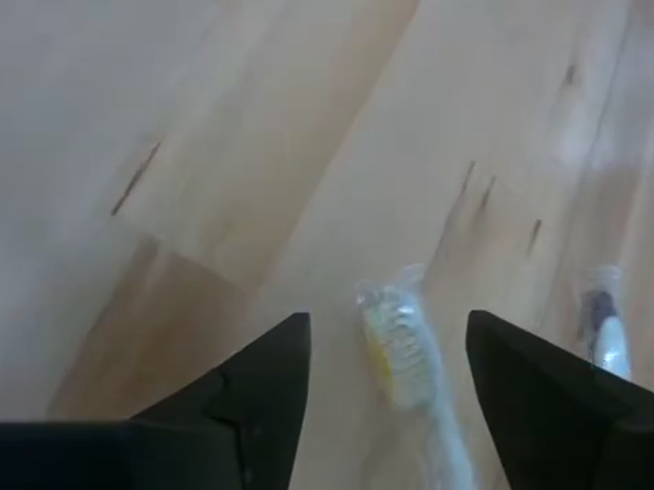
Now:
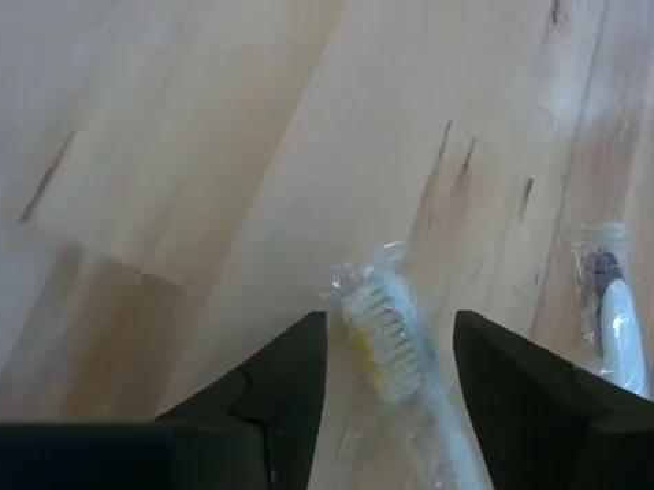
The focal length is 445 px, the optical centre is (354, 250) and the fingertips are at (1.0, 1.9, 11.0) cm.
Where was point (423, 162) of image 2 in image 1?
[446, 194]
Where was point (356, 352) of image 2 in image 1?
[373, 360]
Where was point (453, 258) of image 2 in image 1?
[467, 286]
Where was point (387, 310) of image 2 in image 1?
[402, 325]
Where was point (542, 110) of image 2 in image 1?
[553, 158]
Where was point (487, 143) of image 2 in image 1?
[505, 183]
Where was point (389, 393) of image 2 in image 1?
[401, 398]
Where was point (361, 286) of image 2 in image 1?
[382, 301]
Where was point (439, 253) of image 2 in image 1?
[455, 281]
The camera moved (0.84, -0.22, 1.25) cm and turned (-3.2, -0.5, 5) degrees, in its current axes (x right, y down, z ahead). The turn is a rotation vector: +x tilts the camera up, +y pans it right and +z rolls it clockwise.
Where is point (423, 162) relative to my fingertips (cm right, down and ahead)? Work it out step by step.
Same point in image 1: (446, 194)
Lens distortion: small
Without the rotation = (446, 194) rotated by (3.2, 0.5, -5) degrees = (445, 160)
Parallax in x = 445 - 423 = 22 px
Pixels from centre = 445 - 354 = 91 px
Depth = (focal length * move right - pixels from centre * move ahead) / parallax = (445 * 0.84 - 91 * 1.25) / 22 = (373.8 - 113.75) / 22 = 260.05 / 22 = 11.8 cm
Right of the camera = (x - centre x) * depth / focal length = (423 - 354) * 11.8 / 445 = 1.8 cm
Down from the camera = (y - centre y) * depth / focal length = (162 - 250) * 11.8 / 445 = -2.3 cm
From the fingertips = (right, down, depth) - fingertips = (1.8, -2.3, 11.8) - (1.0, 1.9, 11.0) = (0.8, -4.2, 0.8) cm
Between the fingers? no
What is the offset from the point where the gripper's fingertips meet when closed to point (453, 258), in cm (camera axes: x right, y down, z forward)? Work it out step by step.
Same point in image 1: (467, 286)
Lens distortion: small
Without the rotation = (467, 286) rotated by (3.2, 0.5, -5) degrees = (472, 251)
Parallax in x = 472 - 453 = 19 px
Pixels from centre = 472 - 354 = 118 px
Depth = (focal length * move right - pixels from centre * move ahead) / parallax = (445 * 0.84 - 118 * 1.25) / 19 = (373.8 - 147.5) / 19 = 226.3 / 19 = 11.9 cm
Right of the camera = (x - centre x) * depth / focal length = (453 - 354) * 11.9 / 445 = 2.6 cm
Down from the camera = (y - centre y) * depth / focal length = (258 - 250) * 11.9 / 445 = 0.2 cm
From the fingertips = (right, down, depth) - fingertips = (2.6, 0.2, 11.9) - (1.0, 1.9, 11.0) = (1.6, -1.7, 0.9) cm
Between the fingers? maybe
